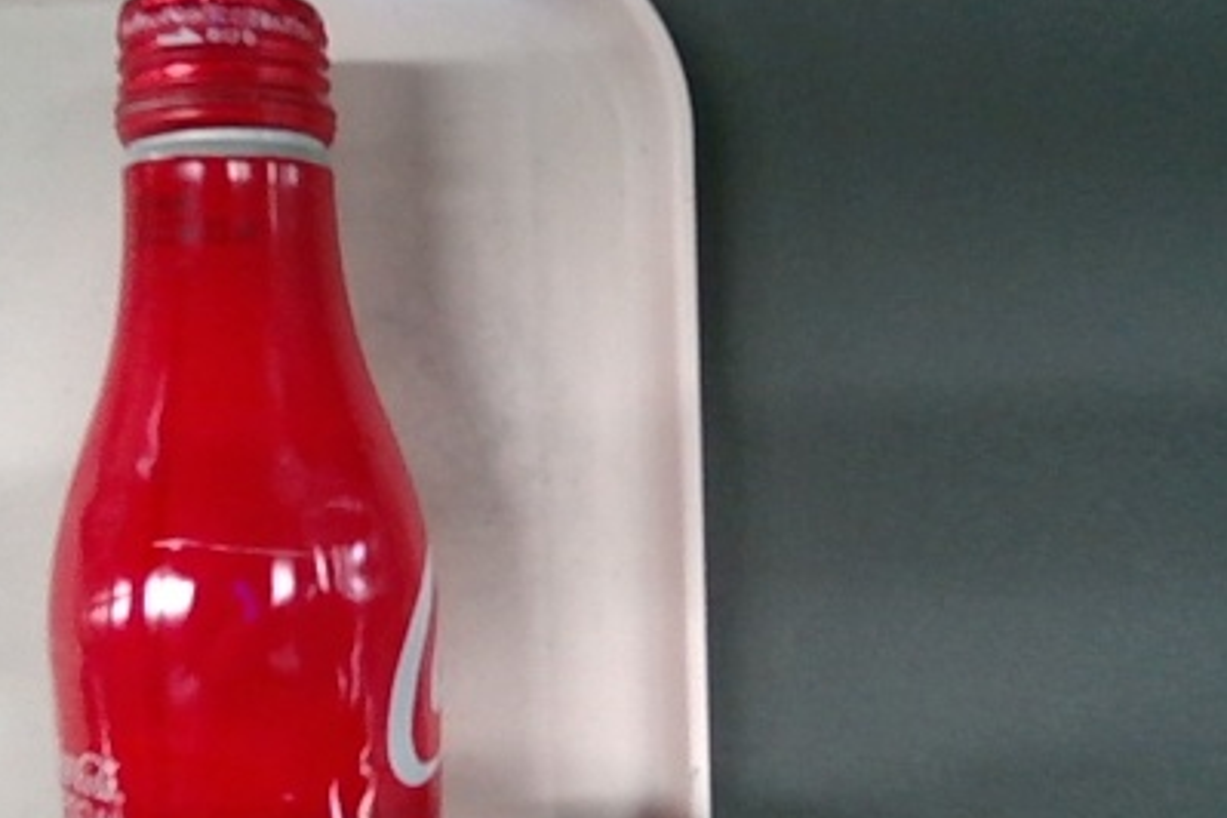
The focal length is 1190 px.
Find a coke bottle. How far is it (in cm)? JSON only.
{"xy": [241, 622], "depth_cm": 13.9}
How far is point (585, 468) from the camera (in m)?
0.195
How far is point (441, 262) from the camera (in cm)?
19.3
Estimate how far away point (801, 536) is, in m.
0.199
